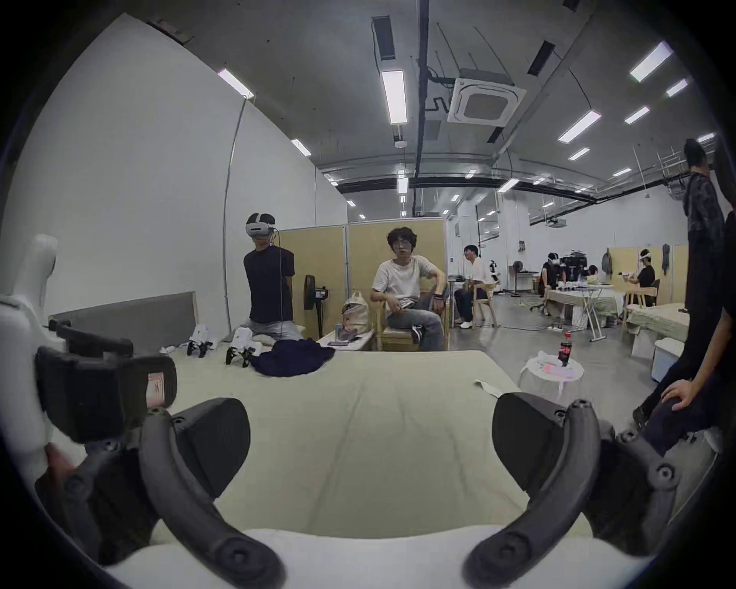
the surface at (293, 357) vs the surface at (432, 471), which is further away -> the surface at (293, 357)
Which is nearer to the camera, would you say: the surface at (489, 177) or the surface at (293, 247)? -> the surface at (293, 247)
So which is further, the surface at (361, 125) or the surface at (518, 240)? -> the surface at (518, 240)
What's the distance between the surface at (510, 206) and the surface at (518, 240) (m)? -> 1.26 m
